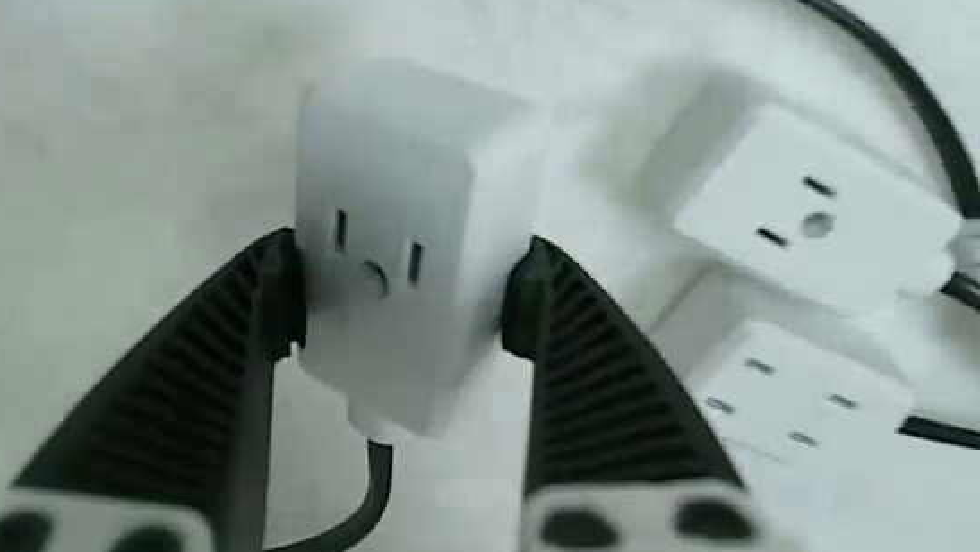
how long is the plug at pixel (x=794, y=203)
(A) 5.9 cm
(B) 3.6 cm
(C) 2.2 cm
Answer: (A) 5.9 cm
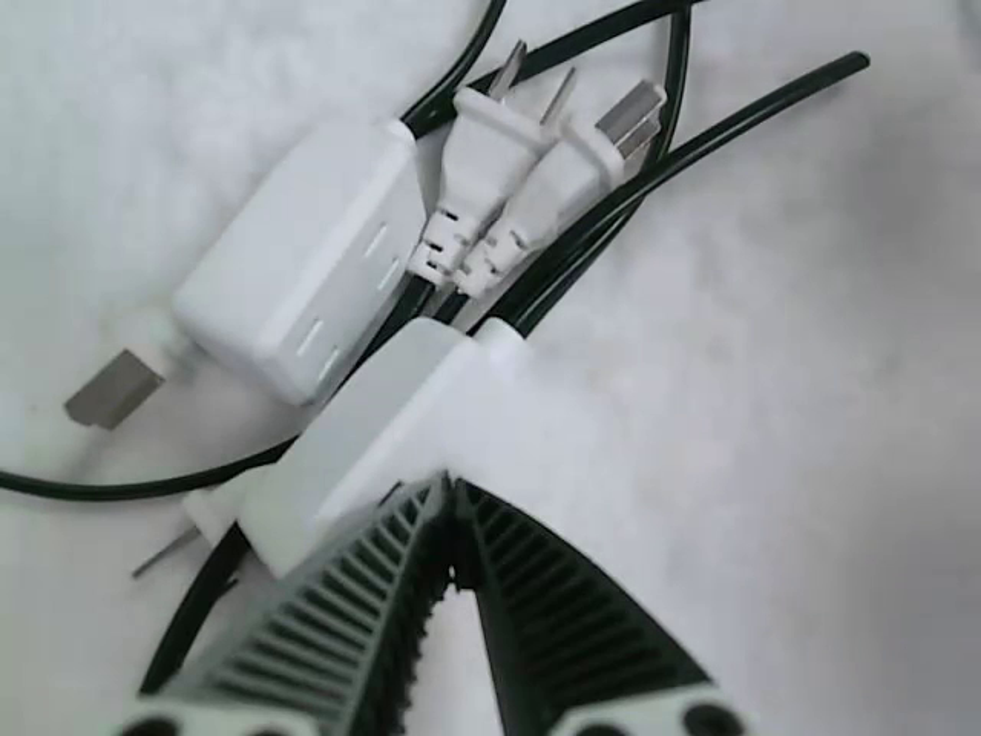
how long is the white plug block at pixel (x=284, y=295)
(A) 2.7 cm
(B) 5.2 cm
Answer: (B) 5.2 cm
